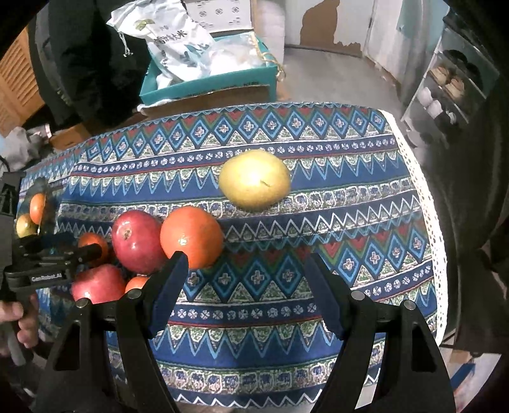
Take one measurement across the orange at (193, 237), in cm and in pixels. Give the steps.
Actual size ≈ 6.4 cm
Edges: (163, 222), (221, 251)
Apparent size = √((221 − 163)² + (251 − 222)²) = 65 px
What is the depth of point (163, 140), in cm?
27.9
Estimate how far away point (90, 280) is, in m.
0.143
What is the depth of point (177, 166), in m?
0.269
